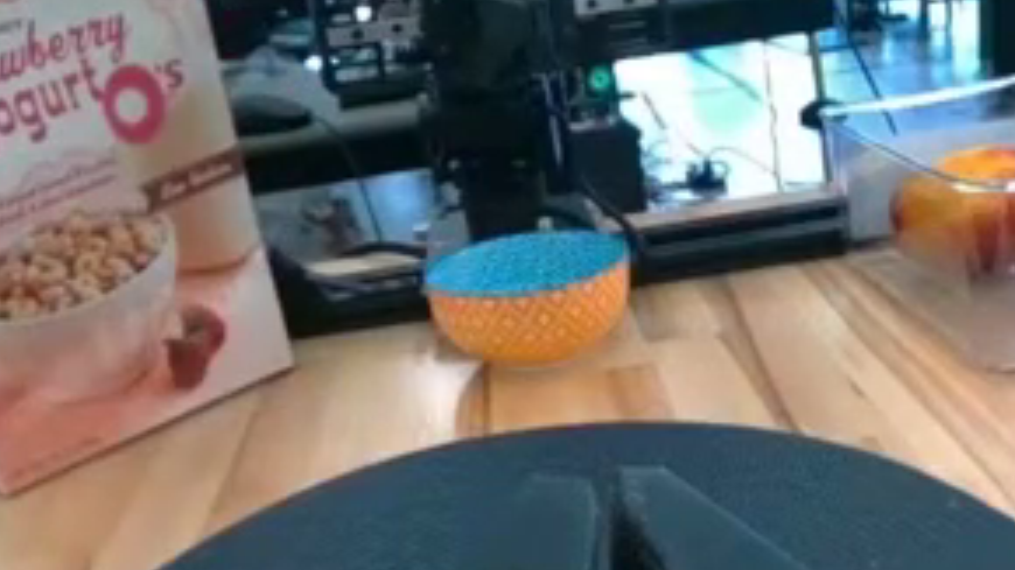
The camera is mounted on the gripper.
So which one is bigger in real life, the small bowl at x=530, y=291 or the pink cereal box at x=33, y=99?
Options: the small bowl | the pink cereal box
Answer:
the pink cereal box
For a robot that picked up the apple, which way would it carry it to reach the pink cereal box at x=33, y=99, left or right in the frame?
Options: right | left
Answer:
left
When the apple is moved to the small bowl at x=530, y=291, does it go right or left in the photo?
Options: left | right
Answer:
left
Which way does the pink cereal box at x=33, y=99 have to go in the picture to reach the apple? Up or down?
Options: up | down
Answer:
down
